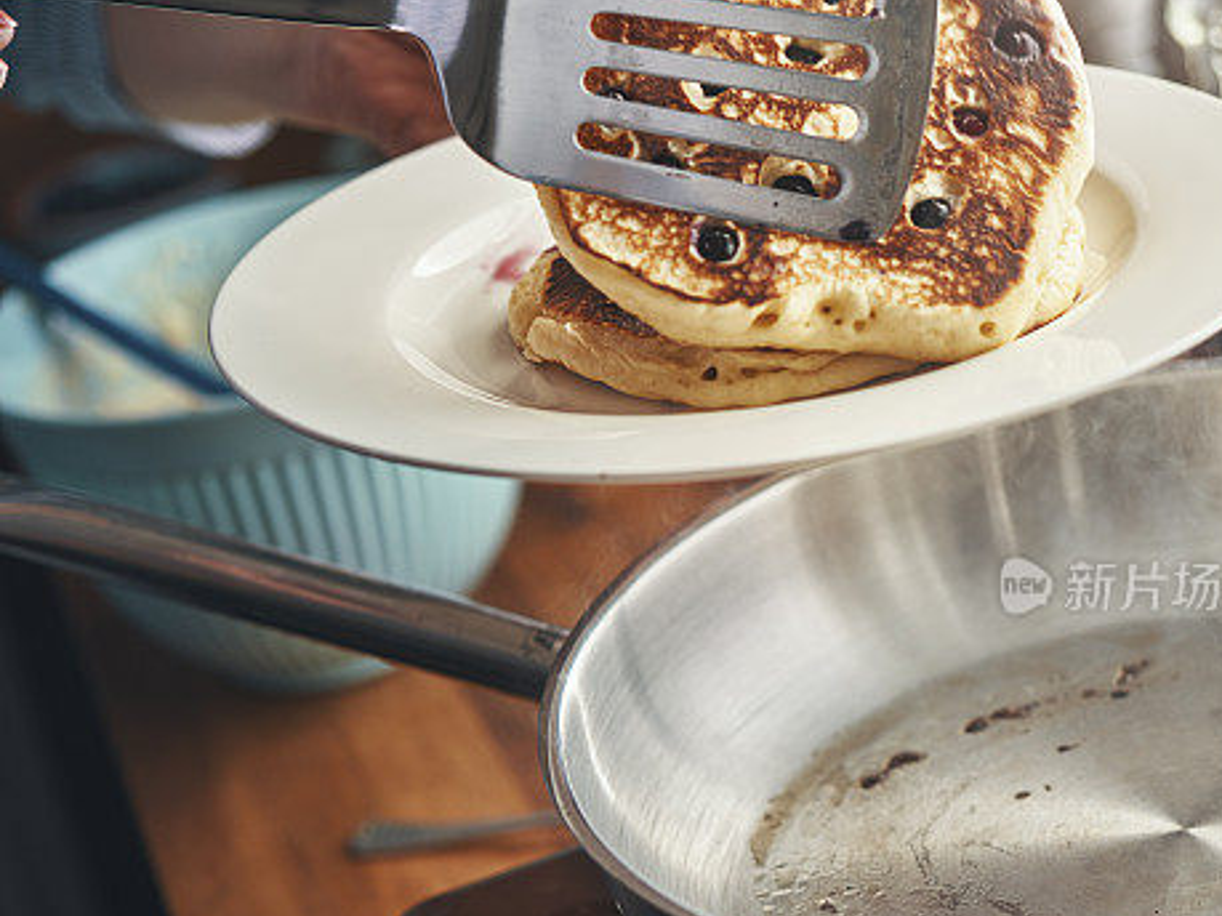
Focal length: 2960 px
1. What is the distance between the golden brown pancake at column 959, row 171 and the white ceramic plate at column 477, row 406, measured point to point? Roughly is fine.
13 cm
2. Please report the distance between the lens and the golden brown pancake at column 959, row 171. Roughly is fine.
71 cm
